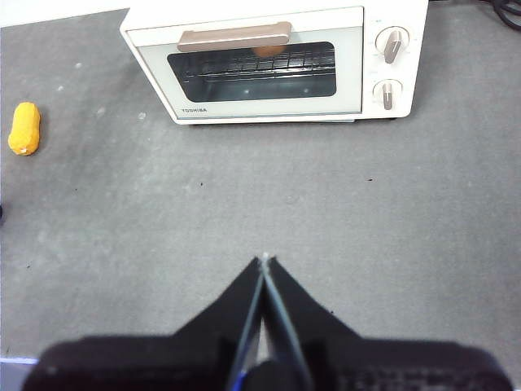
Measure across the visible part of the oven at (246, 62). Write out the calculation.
Real size ≈ 36.2 cm
Opposite edges: (138, 62), (418, 62)
Size in pixels = 418 − 138 = 280 px
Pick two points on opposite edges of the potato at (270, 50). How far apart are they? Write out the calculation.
Real size ≈ 3.8 cm
Opposite edges: (254, 53), (283, 49)
Size in pixels = √((283 − 254)² + (53 − 49)²) = 29 px
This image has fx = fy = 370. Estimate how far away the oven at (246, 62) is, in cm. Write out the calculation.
Distance = focal length × real size / size in pixels = 370 × 36.2 / 280 = 47.8 cm
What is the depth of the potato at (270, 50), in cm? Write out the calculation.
Distance = focal length × real size / size in pixels = 370 × 3.8 / 29 = 48.5 cm
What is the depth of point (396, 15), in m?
0.396
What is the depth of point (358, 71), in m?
0.466
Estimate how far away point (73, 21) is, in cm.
89.5
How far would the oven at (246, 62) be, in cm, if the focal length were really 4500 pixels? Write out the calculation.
Distance = focal length × real size / size in pixels = 4500 × 36.2 / 280 = 581.8 cm
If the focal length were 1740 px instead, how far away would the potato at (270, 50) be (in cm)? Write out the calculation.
Distance = focal length × real size / size in pixels = 1740 × 3.8 / 29 = 228.0 cm
